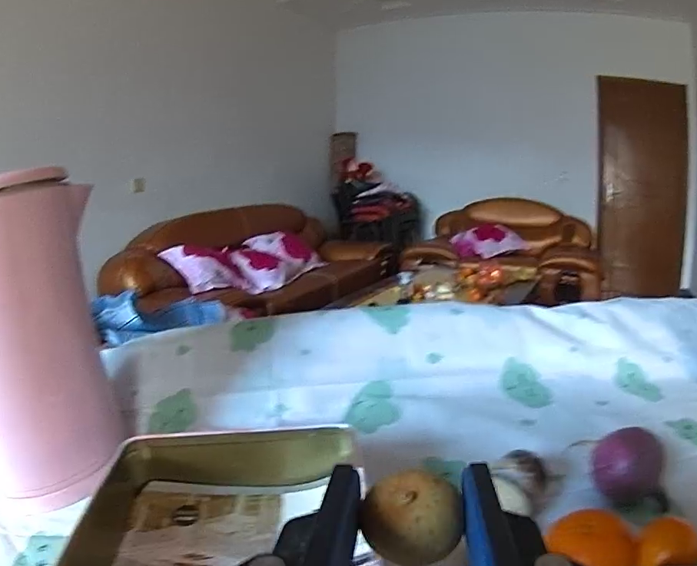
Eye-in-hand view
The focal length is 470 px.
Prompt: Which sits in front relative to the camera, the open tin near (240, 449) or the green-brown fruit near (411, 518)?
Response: Pretty sure it's the green-brown fruit.

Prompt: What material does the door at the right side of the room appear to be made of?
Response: The door appears to be made of wood.

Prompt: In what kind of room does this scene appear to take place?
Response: A living room

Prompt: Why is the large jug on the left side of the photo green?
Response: The jug on the left is not green; it is pink.

